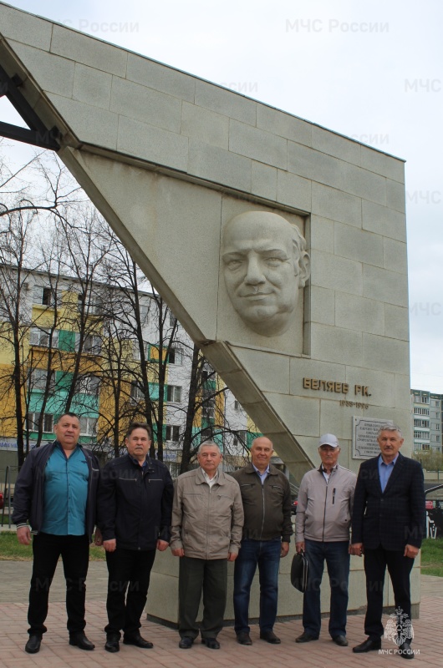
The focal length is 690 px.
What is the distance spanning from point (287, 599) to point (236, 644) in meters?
1.12

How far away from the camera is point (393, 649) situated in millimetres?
5461

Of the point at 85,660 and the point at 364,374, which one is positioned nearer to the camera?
the point at 85,660

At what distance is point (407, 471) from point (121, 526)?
229 centimetres

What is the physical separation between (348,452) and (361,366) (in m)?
0.95

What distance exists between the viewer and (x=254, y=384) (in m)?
6.55

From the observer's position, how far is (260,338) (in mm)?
6824

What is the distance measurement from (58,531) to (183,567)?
1.09m

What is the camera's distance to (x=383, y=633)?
559cm

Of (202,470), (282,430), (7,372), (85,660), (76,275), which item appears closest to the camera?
(85,660)

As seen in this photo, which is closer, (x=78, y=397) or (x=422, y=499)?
(x=422, y=499)

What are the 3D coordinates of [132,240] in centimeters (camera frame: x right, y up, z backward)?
(-80, 84, -619)

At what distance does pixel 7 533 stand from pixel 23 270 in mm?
6789

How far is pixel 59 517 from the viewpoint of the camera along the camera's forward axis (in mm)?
4941

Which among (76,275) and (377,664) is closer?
(377,664)

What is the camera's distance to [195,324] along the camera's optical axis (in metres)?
6.39

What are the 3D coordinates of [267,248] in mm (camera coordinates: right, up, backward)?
(439, 825, -6613)

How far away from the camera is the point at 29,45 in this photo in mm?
5770

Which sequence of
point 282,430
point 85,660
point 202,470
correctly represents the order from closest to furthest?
1. point 85,660
2. point 202,470
3. point 282,430

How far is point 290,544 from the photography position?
6695mm

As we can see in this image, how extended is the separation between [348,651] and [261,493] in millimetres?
1378

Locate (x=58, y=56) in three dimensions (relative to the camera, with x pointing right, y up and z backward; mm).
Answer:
(-1400, 2394, -5914)

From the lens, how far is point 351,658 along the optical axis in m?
5.12
